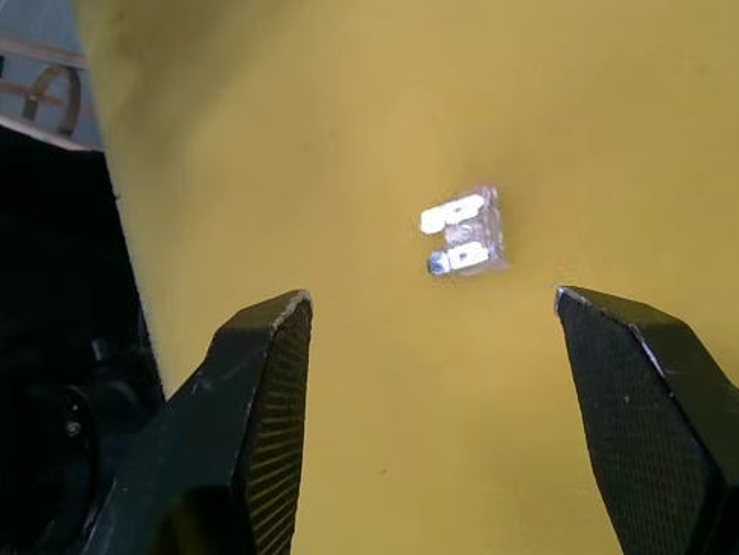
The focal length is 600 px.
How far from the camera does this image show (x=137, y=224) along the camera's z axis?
23.5cm

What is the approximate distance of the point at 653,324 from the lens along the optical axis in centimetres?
7.6

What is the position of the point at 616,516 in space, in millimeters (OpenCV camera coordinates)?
(33, 32, 80)

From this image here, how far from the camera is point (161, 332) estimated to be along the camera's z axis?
21.5 cm

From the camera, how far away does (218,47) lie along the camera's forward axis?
0.217 meters

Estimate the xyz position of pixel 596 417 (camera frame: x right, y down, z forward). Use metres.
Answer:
(0.033, 0.020, 0.086)

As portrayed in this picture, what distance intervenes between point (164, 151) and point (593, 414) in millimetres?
194

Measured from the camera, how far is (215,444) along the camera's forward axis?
0.062m

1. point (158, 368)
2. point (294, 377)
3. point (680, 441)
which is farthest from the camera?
point (158, 368)

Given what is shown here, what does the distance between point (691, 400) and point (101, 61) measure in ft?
0.959

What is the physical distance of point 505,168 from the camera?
13.6 cm

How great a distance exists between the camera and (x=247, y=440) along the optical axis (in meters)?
0.063

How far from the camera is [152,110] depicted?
241 millimetres

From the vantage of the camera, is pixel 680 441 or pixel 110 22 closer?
pixel 680 441

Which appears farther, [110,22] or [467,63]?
[110,22]

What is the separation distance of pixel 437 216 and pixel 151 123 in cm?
15.4

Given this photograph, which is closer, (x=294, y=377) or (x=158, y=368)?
(x=294, y=377)

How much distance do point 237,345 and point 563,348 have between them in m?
0.065

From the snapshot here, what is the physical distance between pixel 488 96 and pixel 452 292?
0.158 ft

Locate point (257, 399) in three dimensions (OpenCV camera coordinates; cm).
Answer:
(-1.2, 1.4, 6.8)

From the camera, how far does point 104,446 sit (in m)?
0.290

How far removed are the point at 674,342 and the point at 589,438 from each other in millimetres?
22

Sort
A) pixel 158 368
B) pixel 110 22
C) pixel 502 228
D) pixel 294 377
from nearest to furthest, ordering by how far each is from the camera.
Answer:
pixel 294 377
pixel 502 228
pixel 158 368
pixel 110 22
